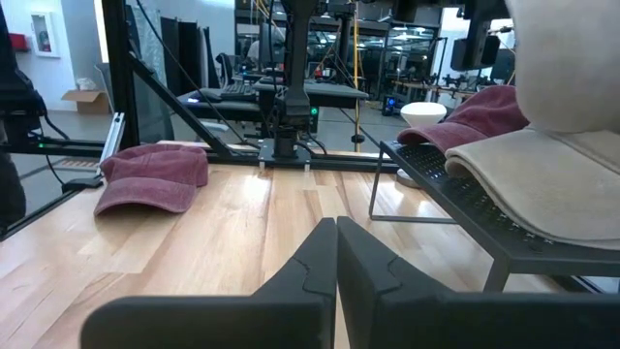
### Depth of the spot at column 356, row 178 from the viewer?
about 72.4 cm

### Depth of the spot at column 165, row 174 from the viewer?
about 53.5 cm

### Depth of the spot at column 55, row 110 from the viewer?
about 398.7 cm

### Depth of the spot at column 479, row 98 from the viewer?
about 46.2 cm

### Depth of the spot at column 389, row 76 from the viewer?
about 431.5 cm

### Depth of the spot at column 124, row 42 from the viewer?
about 64.4 cm

